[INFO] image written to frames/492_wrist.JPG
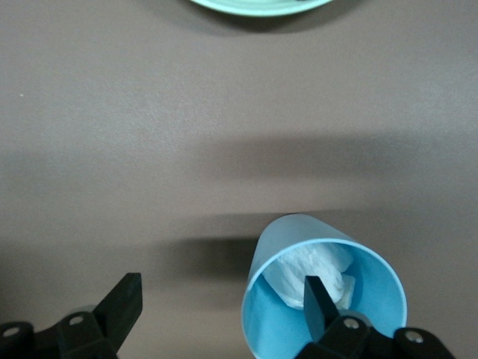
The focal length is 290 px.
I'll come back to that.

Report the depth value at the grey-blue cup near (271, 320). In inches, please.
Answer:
around 6.6 inches
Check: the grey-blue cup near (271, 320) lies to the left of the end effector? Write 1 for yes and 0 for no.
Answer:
0
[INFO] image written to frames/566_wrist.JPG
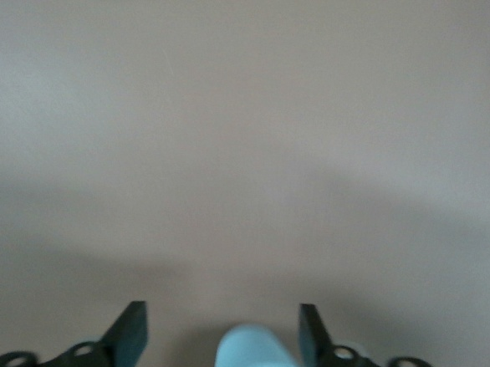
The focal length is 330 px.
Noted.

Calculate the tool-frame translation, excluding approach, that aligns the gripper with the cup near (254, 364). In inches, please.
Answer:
right 0.7 inches and down 2.1 inches
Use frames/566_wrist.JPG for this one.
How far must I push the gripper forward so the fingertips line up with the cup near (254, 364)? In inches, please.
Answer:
around 2.2 inches
